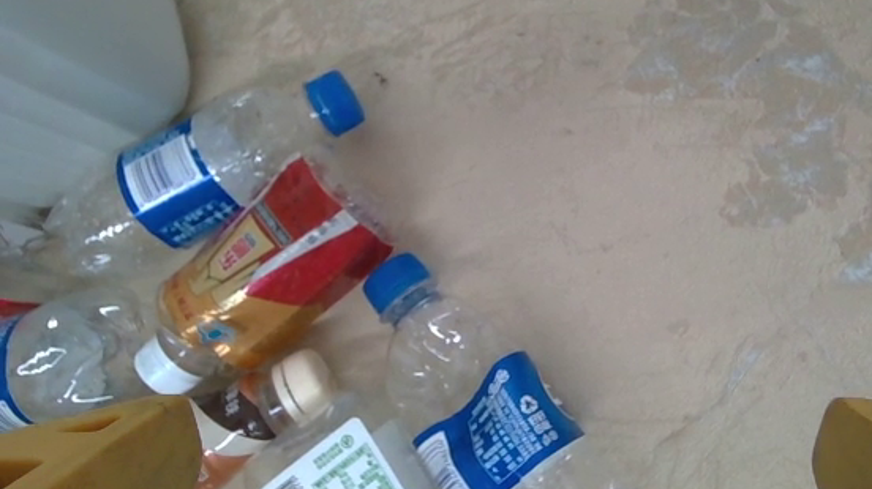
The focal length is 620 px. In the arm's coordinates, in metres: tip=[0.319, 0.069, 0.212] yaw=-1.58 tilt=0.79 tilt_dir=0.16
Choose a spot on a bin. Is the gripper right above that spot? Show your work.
Bin: at (63, 18)
Where the gripper would land: (584, 407)
Error right in the image ≈ -0.204 m
Error up in the image ≈ 0.155 m
Image right, in the arm's axes = (cos(yaw), sin(yaw)) = (cos(-1.58), sin(-1.58)) = (-0.009, -1.000)
Image up, in the arm's axes = (-sin(yaw), cos(yaw)) = (1.000, -0.009)
Move = error right × image right + error up × image up = -0.204 × (-0.009, -1.000) + 0.155 × (1.000, -0.009) = (0.157, 0.203) m
Goal = tip + move = (0.319, 0.069) + (0.157, 0.203) = (0.476, 0.272) m
Length of the move = √(0.157² + 0.203²) = 0.257 m
Lined up (within 0.02 m)? 0.257 ≥ 0.02, so no
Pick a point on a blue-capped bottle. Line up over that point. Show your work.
Blue-capped bottle: at (474, 412)
Where the gripper would land: (584, 407)
Error right in the image ≈ -0.043 m
Error up in the image ≈ -0.001 m
Image right, in the arm's axes = (cos(yaw), sin(yaw)) = (cos(-1.58), sin(-1.58)) = (-0.009, -1.000)
Image up, in the arm's axes = (-sin(yaw), cos(yaw)) = (1.000, -0.009)
Move = error right × image right + error up × image up = -0.043 × (-0.009, -1.000) + (-0.001) × (1.000, -0.009) = (-0.001, 0.043) m
Goal = tip + move = (0.319, 0.069) + (-0.001, 0.043) = (0.318, 0.112) m
Length of the move = √((-0.001)² + 0.043²) = 0.043 m
Already lined up (within 0.02 m)? 0.043 ≥ 0.02, so no
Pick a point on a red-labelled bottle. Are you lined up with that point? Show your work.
Red-labelled bottle: at (267, 262)
Where the gripper would land: (584, 407)
Error right in the image ≈ -0.129 m
Error up in the image ≈ 0.059 m
Image right, in the arm's axes = (cos(yaw), sin(yaw)) = (cos(-1.58), sin(-1.58)) = (-0.009, -1.000)
Image up, in the arm's axes = (-sin(yaw), cos(yaw)) = (1.000, -0.009)
Move = error right × image right + error up × image up = -0.129 × (-0.009, -1.000) + 0.059 × (1.000, -0.009) = (0.060, 0.128) m
Goal = tip + move = (0.319, 0.069) + (0.060, 0.128) = (0.379, 0.197) m
Length of the move = √(0.060² + 0.128²) = 0.141 m
Lined up (within 0.02 m)? 0.141 ≥ 0.02, so no
